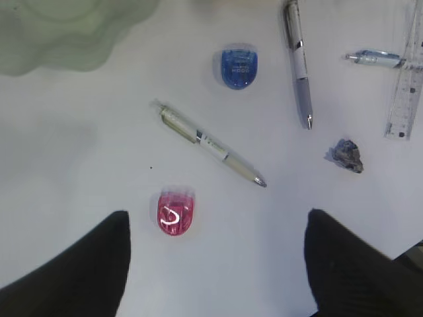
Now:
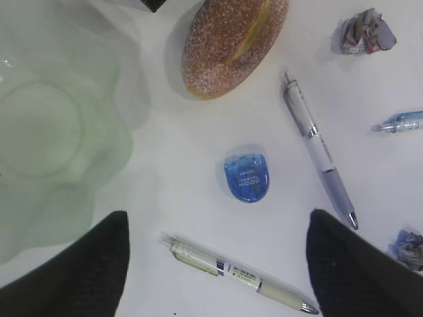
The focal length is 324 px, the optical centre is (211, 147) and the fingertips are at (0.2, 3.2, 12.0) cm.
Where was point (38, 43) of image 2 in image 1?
out of view
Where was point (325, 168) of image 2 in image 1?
[300, 76]
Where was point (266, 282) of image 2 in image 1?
[231, 156]
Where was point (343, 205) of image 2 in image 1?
[304, 108]
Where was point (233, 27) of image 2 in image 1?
out of view
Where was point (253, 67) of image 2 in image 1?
out of view
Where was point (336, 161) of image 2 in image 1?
[309, 73]
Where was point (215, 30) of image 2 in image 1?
out of view
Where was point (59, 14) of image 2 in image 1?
out of view
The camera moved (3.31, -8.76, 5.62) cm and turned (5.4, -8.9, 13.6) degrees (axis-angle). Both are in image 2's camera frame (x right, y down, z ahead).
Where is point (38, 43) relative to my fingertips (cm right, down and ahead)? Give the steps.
Same point in image 1: out of view, so can't triangulate
Depth ~ 29.6 cm
Right of the camera ~ -15.6 cm
Down from the camera ~ -9.4 cm
From the fingertips = (right, down, depth) - fingertips = (-15.6, -9.4, 29.6) - (0.2, 3.2, 12.0) = (-15.8, -12.6, 17.6) cm
Between the fingers? no
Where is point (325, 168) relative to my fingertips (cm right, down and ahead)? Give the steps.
Same point in image 1: (300, 76)
Lens distortion: small
Without the rotation = (300, 76) rotated by (-5.4, 8.9, -13.6) degrees = (337, 79)
Disparity in y = 79 - 168 = -89 px
Pixels from centre = 79 - 147 = -68 px
Depth = (focal length * move down - pixels from centre * move ahead) / disparity = (324 * (-8.76) - (-68) * 5.62) / (-89) = (-2838.24 - (-382.16)) / (-89) = -2456.08 / (-89) = 27.6 cm
Right of the camera = (x - centre x) * depth / focal length = (325 - 211) * 27.6 / 324 = 9.7 cm
Down from the camera = (y - centre y) * depth / focal length = (168 - 147) * 27.6 / 324 = 1.8 cm
From the fingertips = (right, down, depth) - fingertips = (9.7, 1.8, 27.6) - (0.2, 3.2, 12.0) = (9.5, -1.4, 15.6) cm
Between the fingers? no
